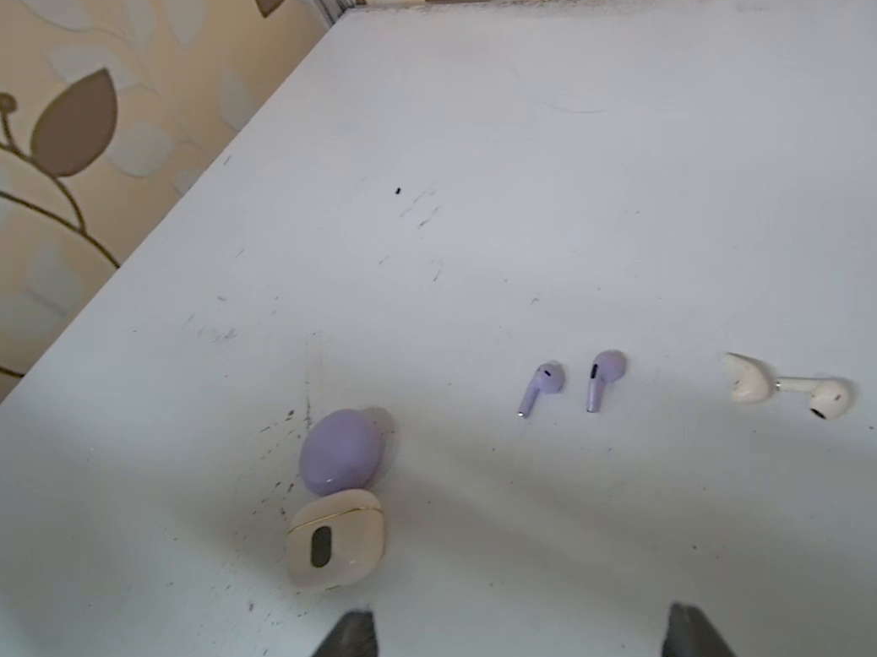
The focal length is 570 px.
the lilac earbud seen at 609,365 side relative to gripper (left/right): right
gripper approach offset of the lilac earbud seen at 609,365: 0.203 m
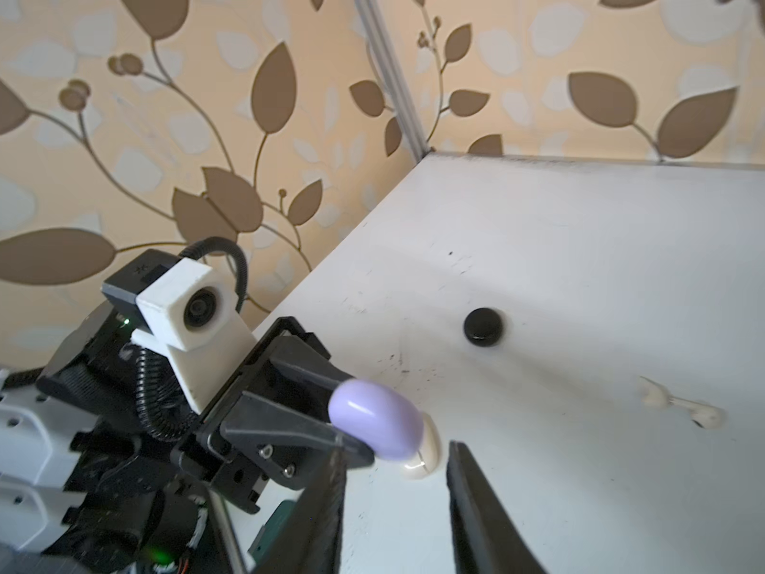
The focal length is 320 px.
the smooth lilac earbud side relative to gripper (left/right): left
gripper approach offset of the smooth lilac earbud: 0.047 m
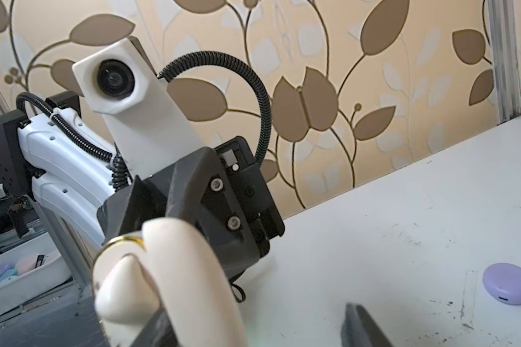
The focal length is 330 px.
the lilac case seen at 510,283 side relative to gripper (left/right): right
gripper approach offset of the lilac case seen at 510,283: 0.210 m
